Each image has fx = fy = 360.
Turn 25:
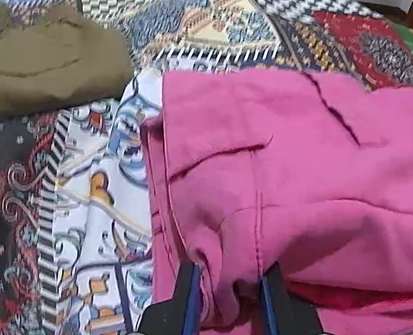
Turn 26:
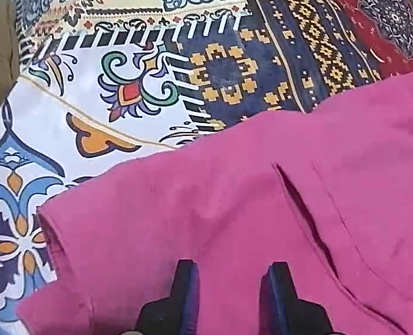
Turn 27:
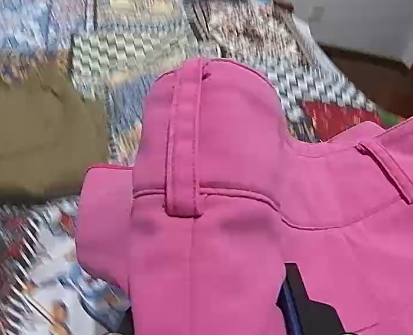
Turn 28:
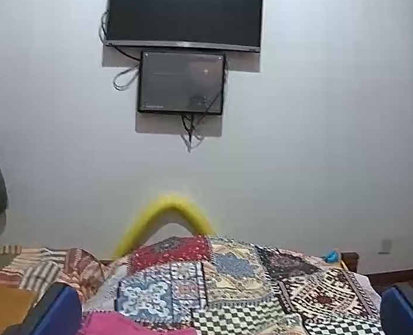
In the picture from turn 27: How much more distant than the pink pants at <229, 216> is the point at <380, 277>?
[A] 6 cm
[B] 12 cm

[A] 6 cm

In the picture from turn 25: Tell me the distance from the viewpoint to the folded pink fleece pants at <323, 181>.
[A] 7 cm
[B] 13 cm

[B] 13 cm

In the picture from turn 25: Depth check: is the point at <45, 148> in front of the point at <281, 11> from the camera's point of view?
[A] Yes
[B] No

[A] Yes

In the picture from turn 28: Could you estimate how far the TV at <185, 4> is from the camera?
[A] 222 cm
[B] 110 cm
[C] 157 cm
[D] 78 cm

[C] 157 cm

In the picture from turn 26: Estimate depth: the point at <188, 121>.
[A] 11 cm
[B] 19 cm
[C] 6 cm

[B] 19 cm

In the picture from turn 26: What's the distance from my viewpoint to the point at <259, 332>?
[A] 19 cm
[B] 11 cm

[B] 11 cm

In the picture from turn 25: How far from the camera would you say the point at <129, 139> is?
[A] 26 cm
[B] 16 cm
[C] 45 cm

[A] 26 cm

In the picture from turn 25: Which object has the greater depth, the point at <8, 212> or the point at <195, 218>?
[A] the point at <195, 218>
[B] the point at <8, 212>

[B] the point at <8, 212>

